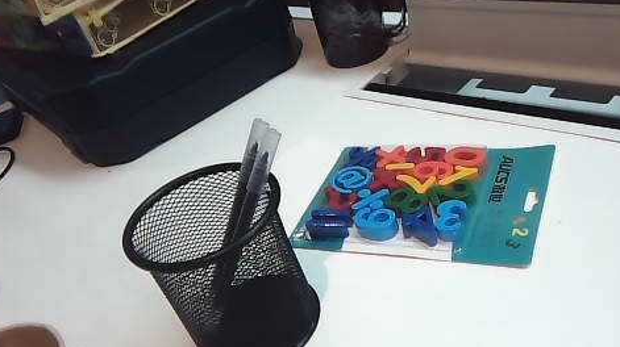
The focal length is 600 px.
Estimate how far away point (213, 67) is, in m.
0.630
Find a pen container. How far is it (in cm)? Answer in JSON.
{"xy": [241, 297], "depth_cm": 33.0}
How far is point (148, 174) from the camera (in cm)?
58.5
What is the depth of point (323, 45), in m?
0.665
